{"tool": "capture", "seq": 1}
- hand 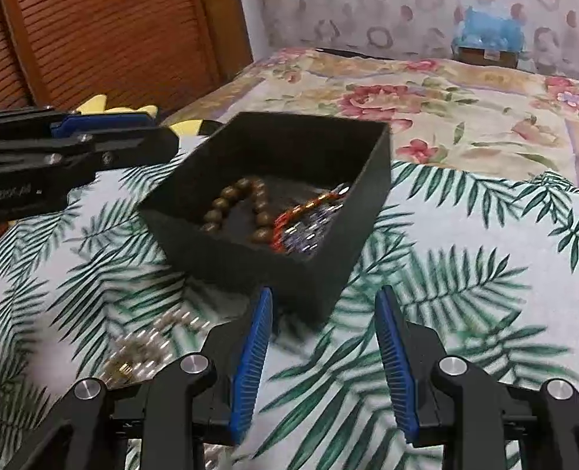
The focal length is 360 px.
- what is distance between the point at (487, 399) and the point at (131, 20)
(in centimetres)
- 125.8 cm
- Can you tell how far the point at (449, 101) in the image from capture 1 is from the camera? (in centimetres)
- 94.7 cm
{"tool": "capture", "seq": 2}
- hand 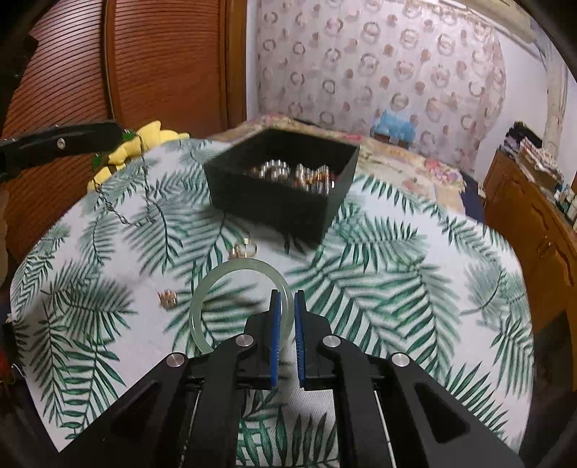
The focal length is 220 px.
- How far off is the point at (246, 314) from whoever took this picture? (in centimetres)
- 15.7 cm
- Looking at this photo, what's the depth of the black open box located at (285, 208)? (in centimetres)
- 19.0 cm
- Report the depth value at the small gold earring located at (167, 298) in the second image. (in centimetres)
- 15.7 cm
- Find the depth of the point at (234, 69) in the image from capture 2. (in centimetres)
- 106.0 cm
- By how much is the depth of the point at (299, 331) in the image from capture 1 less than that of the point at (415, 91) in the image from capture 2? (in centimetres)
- 110.1 cm
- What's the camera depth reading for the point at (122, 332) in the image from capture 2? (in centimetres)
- 13.4 cm
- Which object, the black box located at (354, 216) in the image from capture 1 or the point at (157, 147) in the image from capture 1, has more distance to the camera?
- the black box located at (354, 216) in the image from capture 1
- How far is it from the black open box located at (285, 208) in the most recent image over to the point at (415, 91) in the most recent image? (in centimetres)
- 198.6 cm
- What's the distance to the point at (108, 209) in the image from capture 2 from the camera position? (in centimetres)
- 24.3 cm
